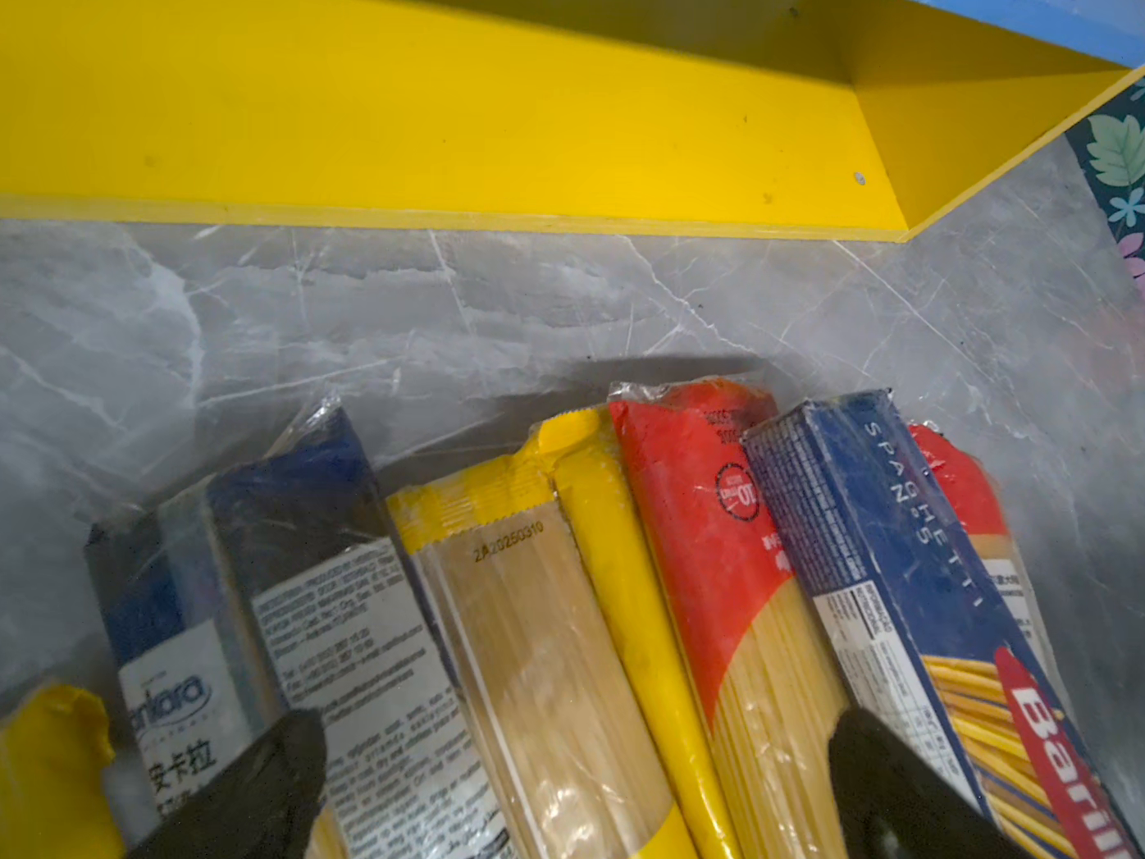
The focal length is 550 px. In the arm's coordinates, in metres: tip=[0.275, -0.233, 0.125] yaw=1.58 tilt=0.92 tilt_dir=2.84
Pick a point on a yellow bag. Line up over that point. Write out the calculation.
Yellow bag: at (526, 662)
Where the gripper would land: (476, 714)
Gap right in the image ≈ 0.016 m
Gap up in the image ≈ 0.013 m
Image right, in the arm's axes = (cos(yaw), sin(yaw)) = (cos(1.58), sin(1.58)) = (-0.009, 1.000)
Image up, in the arm's axes = (-sin(yaw), cos(yaw)) = (-1.000, -0.009)
Move = gap right × image right + gap up × image up = 0.016 × (-0.009, 1.000) + 0.013 × (-1.000, -0.009) = (-0.013, 0.016) m
Target = tip + move = (0.275, -0.233) + (-0.013, 0.016) = (0.262, -0.217) m
Distance to move = √((-0.013)² + 0.016²) = 0.021 m
Lined up already (within 0.02 m)? 0.021 ≥ 0.02, so no
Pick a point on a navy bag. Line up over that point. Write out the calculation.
Navy bag: at (304, 595)
Where the gripper would land: (476, 714)
Gap right in the image ≈ -0.051 m
Gap up in the image ≈ 0.029 m
Image right, in the arm's axes = (cos(yaw), sin(yaw)) = (cos(1.58), sin(1.58)) = (-0.009, 1.000)
Image up, in the arm's axes = (-sin(yaw), cos(yaw)) = (-1.000, -0.009)
Move = gap right × image right + gap up × image up = -0.051 × (-0.009, 1.000) + 0.029 × (-1.000, -0.009) = (-0.029, -0.051) m
Target = tip + move = (0.275, -0.233) + (-0.029, -0.051) = (0.246, -0.284) m
Distance to move = √((-0.029)² + (-0.051)²) = 0.059 m
Lined up already (within 0.02 m)? 0.059 ≥ 0.02, so no
